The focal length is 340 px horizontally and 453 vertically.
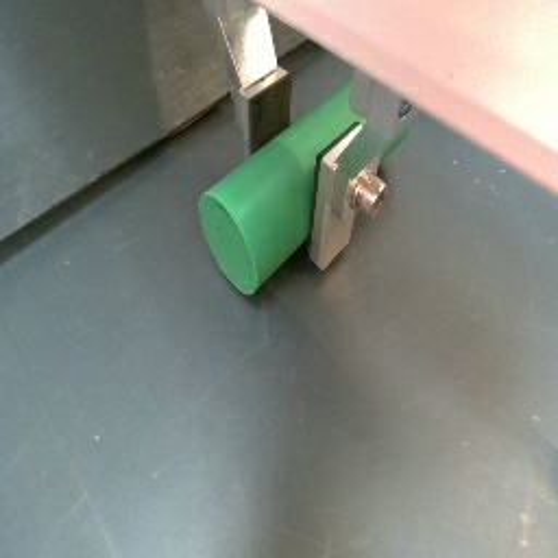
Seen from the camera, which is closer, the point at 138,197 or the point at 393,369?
the point at 393,369

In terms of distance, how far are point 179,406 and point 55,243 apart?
3.37 inches

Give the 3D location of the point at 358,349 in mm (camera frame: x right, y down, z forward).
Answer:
(32, 19, 127)

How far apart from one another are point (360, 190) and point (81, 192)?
0.436ft

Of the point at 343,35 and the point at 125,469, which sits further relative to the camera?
the point at 125,469

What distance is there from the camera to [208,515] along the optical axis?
10.1 cm

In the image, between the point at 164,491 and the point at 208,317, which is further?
the point at 208,317

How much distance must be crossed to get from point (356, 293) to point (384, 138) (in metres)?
0.055

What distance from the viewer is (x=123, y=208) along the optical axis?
160 mm

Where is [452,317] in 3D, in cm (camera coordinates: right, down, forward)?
(7.1, 1.1, 13.4)

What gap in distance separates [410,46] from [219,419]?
9.6 centimetres

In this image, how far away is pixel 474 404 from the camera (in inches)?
4.63

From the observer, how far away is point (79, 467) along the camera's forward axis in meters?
0.107

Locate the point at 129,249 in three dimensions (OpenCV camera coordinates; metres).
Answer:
(-0.062, -0.010, 0.149)

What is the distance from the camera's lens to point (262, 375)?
0.122 m

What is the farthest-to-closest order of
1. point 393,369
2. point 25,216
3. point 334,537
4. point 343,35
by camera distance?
point 25,216, point 393,369, point 334,537, point 343,35

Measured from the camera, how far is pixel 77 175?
15.4cm

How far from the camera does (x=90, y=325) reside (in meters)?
0.131

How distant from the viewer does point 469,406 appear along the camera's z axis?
11.7 cm

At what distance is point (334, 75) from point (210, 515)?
19.9cm

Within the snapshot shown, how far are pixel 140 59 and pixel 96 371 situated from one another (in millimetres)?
115

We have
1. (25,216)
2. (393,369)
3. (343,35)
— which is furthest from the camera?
(25,216)

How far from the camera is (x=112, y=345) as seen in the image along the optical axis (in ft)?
0.416
